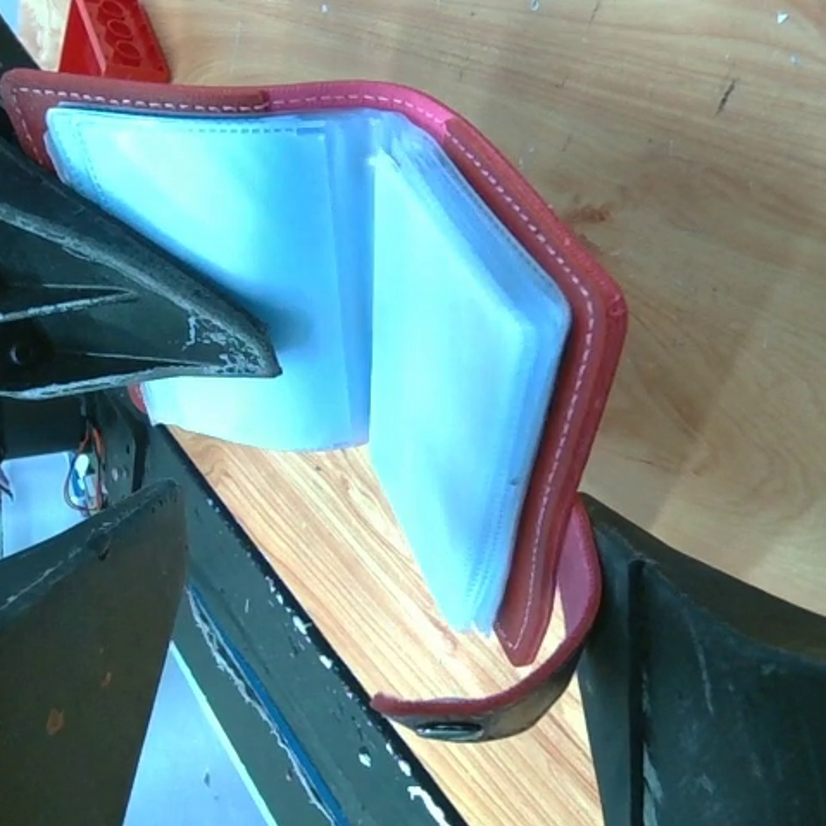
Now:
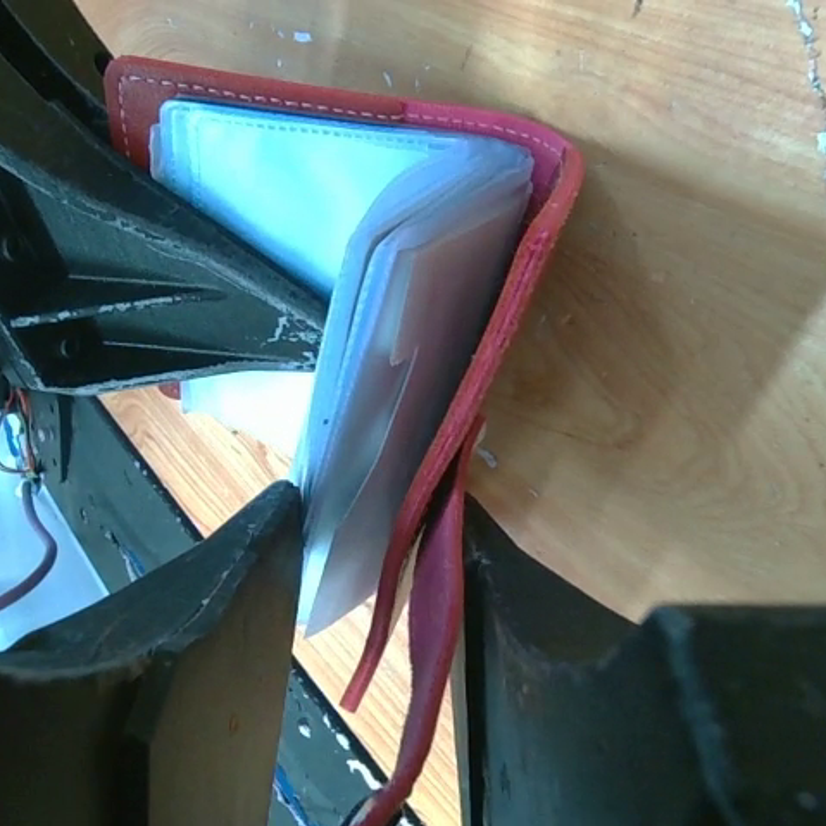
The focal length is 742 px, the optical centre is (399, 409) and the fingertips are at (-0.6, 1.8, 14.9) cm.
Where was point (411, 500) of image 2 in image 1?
[536, 510]
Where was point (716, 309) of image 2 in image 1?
[787, 352]
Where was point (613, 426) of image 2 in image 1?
[690, 454]
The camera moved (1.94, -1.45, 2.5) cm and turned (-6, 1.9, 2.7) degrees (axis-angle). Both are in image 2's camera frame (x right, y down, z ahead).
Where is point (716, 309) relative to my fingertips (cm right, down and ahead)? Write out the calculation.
In image 1: (787, 352)
Lens distortion: small
Without the rotation = (787, 352) rotated by (6, -1.9, -2.7) degrees = (757, 257)
Shift in y = 257 − 309 = -52 px
Pixels from centre = 257 − 409 = -152 px
Depth = (focal length × move down − pixels from centre × move ahead) / shift = (742 × (-1.45) − (-152) × 2.5) / (-52) = (-1075.9 − (-380)) / (-52) = -695.9 / (-52) = 13.4 cm
Right of the camera = (x − centre x) × depth / focal length = (716 − 399) × 13.4 / 742 = 5.7 cm
Down from the camera = (y − centre y) × depth / focal length = (309 − 409) × 13.4 / 742 = -1.8 cm
From the fingertips = (right, down, depth) − fingertips = (5.7, -1.8, 13.4) − (-0.6, 1.8, 14.9) = (6.3, -3.6, -1.5) cm
Between the fingers? no
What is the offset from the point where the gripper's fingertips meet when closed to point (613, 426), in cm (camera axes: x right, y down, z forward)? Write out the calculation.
In image 1: (690, 454)
Lens distortion: small
Without the rotation = (690, 454) rotated by (6, -1.9, -2.7) degrees = (662, 363)
Shift in y = 363 − 426 = -63 px
Pixels from centre = 363 − 409 = -46 px
Depth = (focal length × move down − pixels from centre × move ahead) / shift = (742 × (-1.45) − (-46) × 2.5) / (-63) = (-1075.9 − (-115)) / (-63) = -960.9 / (-63) = 15.3 cm
Right of the camera = (x − centre x) × depth / focal length = (613 − 399) × 15.3 / 742 = 4.4 cm
Down from the camera = (y − centre y) × depth / focal length = (426 − 409) × 15.3 / 742 = 0.4 cm
From the fingertips = (right, down, depth) − fingertips = (4.4, 0.4, 15.3) − (-0.6, 1.8, 14.9) = (5.0, -1.4, 0.4) cm
Between the fingers? no
